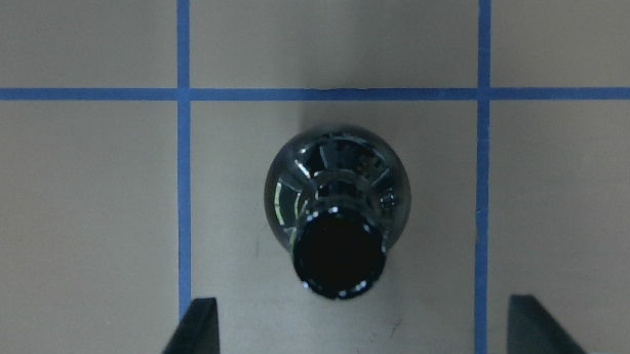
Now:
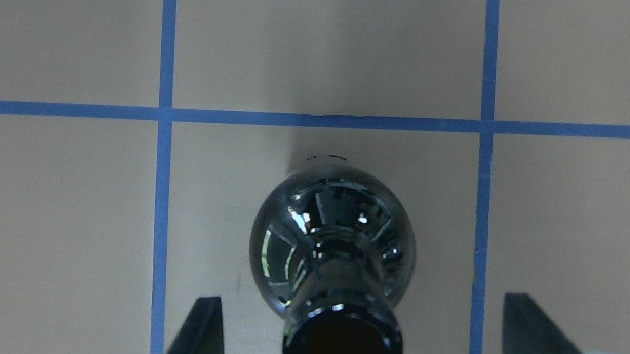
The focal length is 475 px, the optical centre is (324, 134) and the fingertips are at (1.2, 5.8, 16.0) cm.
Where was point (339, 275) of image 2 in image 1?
[336, 195]
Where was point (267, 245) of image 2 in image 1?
[278, 196]
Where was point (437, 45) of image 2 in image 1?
[434, 20]
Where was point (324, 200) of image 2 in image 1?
[327, 151]
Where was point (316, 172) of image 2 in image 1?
[321, 129]
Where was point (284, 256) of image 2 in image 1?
[293, 200]
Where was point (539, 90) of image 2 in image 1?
[532, 58]
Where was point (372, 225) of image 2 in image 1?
[372, 173]
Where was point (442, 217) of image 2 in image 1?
[444, 180]
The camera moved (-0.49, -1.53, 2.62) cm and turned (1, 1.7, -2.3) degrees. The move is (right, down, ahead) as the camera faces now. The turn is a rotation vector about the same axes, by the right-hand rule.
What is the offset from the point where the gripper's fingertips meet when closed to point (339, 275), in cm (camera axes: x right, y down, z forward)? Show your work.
Same point in image 1: (336, 195)
Lens distortion: small
Without the rotation = (336, 195) rotated by (-1, -1.7, 2.3) degrees = (319, 204)
Parallax in y = 204 - 275 = -71 px
Pixels from centre = 204 - 134 = 70 px
Depth = (focal length × move down - pixels from centre × move ahead) / parallax = (475 × (-1.53) - 70 × 2.62) / (-71) = (-726.75 - 183.4) / (-71) = -910.15 / (-71) = 12.8 cm
Right of the camera = (x - centre x) × depth / focal length = (339 - 324) × 12.8 / 475 = 0.4 cm
Down from the camera = (y - centre y) × depth / focal length = (275 - 134) × 12.8 / 475 = 3.8 cm
Offset = (right, down, depth) - fingertips = (0.4, 3.8, 12.8) - (1.2, 5.8, 16.0) = (-0.8, -2.0, -3.2) cm
Is that point where the fingertips would close? no
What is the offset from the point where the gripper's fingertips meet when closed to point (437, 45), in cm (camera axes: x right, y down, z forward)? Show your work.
Same point in image 1: (434, 20)
Lens distortion: small
Without the rotation = (434, 20) rotated by (-1, -1.7, 2.3) degrees = (423, 34)
Parallax in x = 423 - 437 = -14 px
Pixels from centre = 423 - 324 = 99 px
Depth = (focal length × move right - pixels from centre × move ahead) / parallax = (475 × (-0.49) - 99 × 2.62) / (-14) = (-232.75 - 259.38) / (-14) = -492.13 / (-14) = 35.2 cm
Right of the camera = (x - centre x) × depth / focal length = (437 - 324) × 35.2 / 475 = 8.4 cm
Down from the camera = (y - centre y) × depth / focal length = (45 - 134) × 35.2 / 475 = -6.6 cm
Offset = (right, down, depth) - fingertips = (8.4, -6.6, 35.2) - (1.2, 5.8, 16.0) = (7.2, -12.4, 19.2) cm
Is that point where the fingertips would close? no
